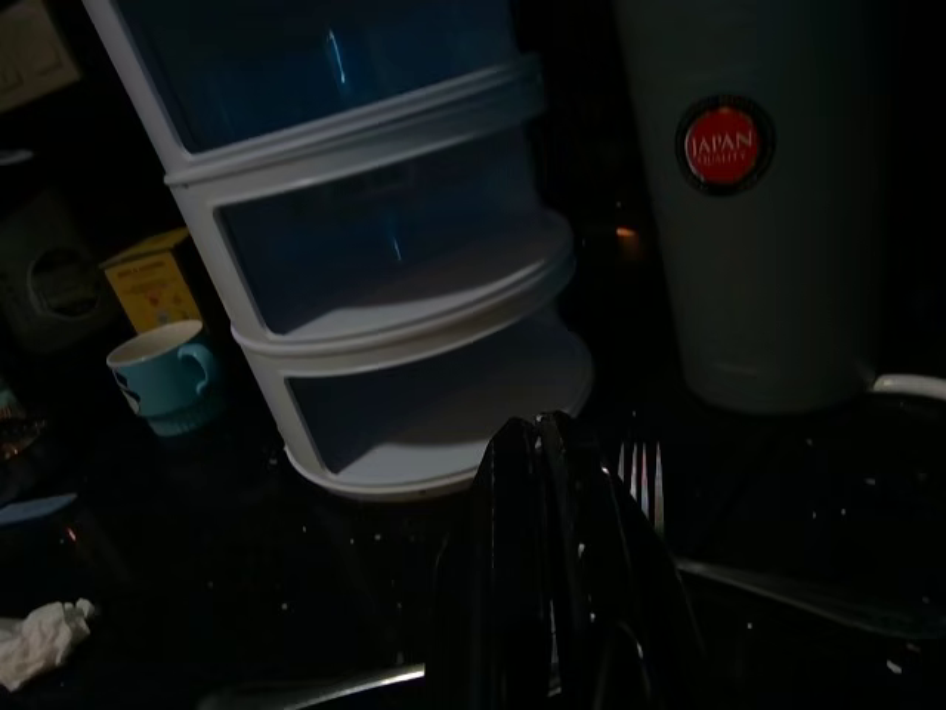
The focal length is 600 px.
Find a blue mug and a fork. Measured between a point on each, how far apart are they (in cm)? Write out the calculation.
Blue mug: at (164, 376), depth ≈ 48.9 cm
Fork: at (643, 478), depth ≈ 30.5 cm
Difference across the image ≈ 34.3 cm
Depth difference = 48.9 - 30.5 = 18.4 cm
Total distance = √(difference across the image² + depth difference²) = √(34.3² + 18.4²) = 38.9 cm
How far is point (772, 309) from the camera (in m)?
0.317
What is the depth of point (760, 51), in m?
0.262
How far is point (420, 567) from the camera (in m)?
0.312
